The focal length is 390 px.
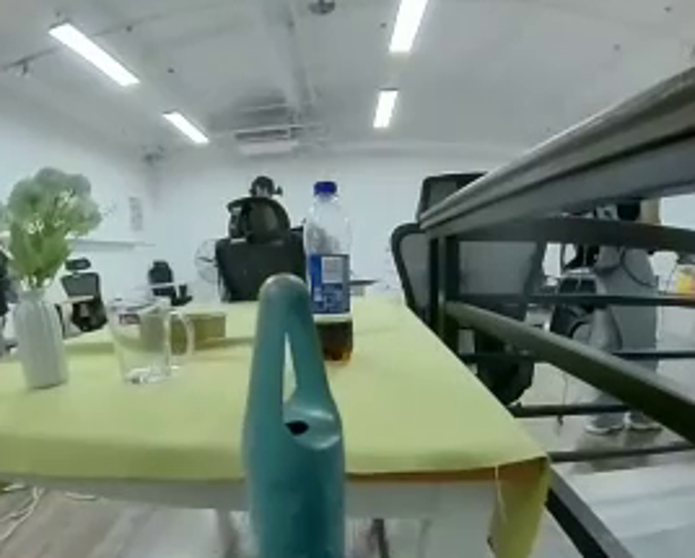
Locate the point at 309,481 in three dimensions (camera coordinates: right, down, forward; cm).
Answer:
(-0.8, 4.3, 7.6)

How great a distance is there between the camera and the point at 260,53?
13.657 ft

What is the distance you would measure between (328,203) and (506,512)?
40.2 centimetres

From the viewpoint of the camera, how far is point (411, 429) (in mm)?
285

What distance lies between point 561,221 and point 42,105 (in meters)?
5.240

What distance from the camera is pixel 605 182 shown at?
1.118 ft

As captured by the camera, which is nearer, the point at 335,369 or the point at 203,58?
the point at 335,369

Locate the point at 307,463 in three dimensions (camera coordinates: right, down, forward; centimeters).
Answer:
(-0.8, 3.9, 7.6)

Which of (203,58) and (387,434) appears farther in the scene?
(203,58)

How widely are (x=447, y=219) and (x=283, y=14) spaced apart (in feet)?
12.017

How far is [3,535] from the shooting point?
92.9 centimetres

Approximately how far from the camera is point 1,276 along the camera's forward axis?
2504 mm

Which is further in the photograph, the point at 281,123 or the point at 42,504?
the point at 281,123

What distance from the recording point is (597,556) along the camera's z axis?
0.294 meters

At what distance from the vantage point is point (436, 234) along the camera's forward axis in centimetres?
103.1

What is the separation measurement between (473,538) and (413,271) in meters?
1.132

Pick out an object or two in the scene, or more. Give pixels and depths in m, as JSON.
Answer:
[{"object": "teal broom", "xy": [283, 458], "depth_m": 0.076}]

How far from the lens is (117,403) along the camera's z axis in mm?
344
